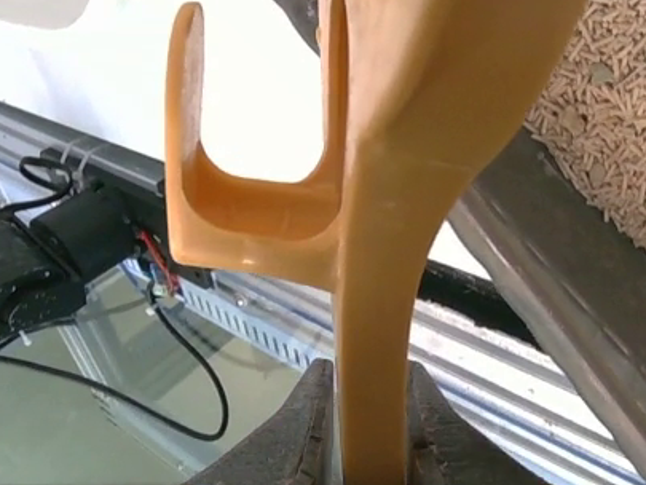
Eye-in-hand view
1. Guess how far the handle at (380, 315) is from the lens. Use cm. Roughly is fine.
approximately 8 cm
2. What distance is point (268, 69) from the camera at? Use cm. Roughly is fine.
approximately 33 cm
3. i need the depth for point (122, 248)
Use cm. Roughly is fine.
approximately 51 cm
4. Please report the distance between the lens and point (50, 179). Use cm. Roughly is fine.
approximately 56 cm
